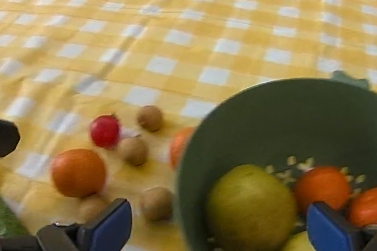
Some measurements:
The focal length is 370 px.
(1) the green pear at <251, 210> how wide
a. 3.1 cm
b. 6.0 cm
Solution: b
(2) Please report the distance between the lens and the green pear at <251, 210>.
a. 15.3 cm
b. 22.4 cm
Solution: b
